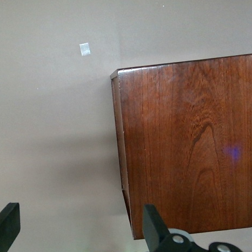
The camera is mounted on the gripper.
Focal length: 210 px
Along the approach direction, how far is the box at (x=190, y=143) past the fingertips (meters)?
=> 0.226 meters
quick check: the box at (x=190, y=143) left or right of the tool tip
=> Right
